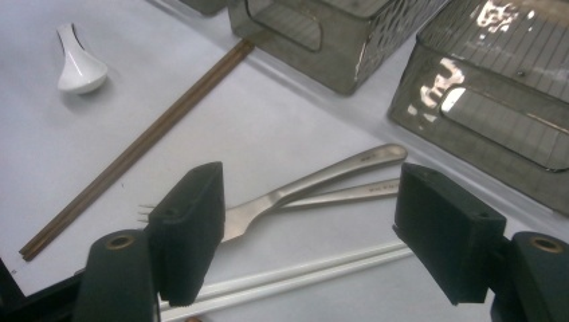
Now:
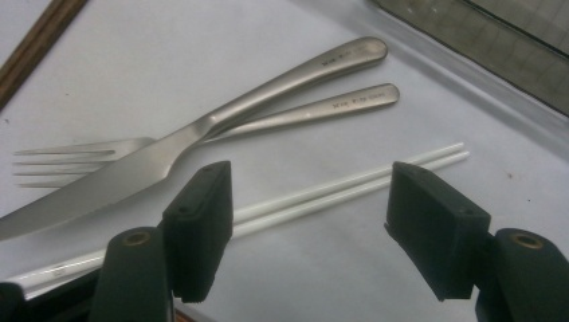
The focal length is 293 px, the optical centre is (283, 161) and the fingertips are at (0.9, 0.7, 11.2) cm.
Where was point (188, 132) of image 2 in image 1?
[262, 201]
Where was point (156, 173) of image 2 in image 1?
[236, 231]
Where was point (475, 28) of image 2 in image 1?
[469, 142]
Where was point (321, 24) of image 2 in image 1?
[357, 133]
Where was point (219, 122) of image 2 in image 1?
[285, 196]
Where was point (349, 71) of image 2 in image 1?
[381, 166]
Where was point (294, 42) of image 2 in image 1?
[338, 144]
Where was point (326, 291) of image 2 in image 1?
out of view
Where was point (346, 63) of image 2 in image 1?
[378, 160]
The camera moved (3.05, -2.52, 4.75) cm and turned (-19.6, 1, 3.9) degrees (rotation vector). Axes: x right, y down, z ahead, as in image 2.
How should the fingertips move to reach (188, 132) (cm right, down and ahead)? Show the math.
Match in image 1: (262, 201)
Lens distortion: small
With the camera's turn undone = (262, 201) rotated by (19.6, -1, -3.9) degrees = (256, 101)
Parallax in x = 256 - 188 = 68 px
Pixels from centre = 256 - 283 = -27 px
Depth = (focal length * move right - pixels from centre * move ahead) / parallax = (293 * 3.05 - (-27) * 4.75) / 68 = (893.65 - (-128.25)) / 68 = 1021.9 / 68 = 15.0 cm
Right of the camera = (x - centre x) * depth / focal length = (188 - 283) * 15.0 / 293 = -4.9 cm
Down from the camera = (y - centre y) * depth / focal length = (132 - 161) * 15.0 / 293 = -1.5 cm
From the fingertips = (right, down, depth) - fingertips = (-4.9, -1.5, 15.0) - (0.9, 0.7, 11.2) = (-5.8, -2.2, 3.8) cm
Between the fingers? no
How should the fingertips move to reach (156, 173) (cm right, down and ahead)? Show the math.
Match in image 1: (236, 231)
Lens distortion: small
With the camera's turn undone = (236, 231) rotated by (19.6, -1, -3.9) degrees = (233, 133)
Parallax in x = 233 - 156 = 77 px
Pixels from centre = 233 - 283 = -50 px
Depth = (focal length * move right - pixels from centre * move ahead) / parallax = (293 * 3.05 - (-50) * 4.75) / 77 = (893.65 - (-237.5)) / 77 = 1131.15 / 77 = 14.7 cm
Right of the camera = (x - centre x) * depth / focal length = (156 - 283) * 14.7 / 293 = -6.4 cm
Down from the camera = (y - centre y) * depth / focal length = (173 - 161) * 14.7 / 293 = 0.6 cm
From the fingertips = (right, down, depth) - fingertips = (-6.4, 0.6, 14.7) - (0.9, 0.7, 11.2) = (-7.3, -0.1, 3.5) cm
Between the fingers? no
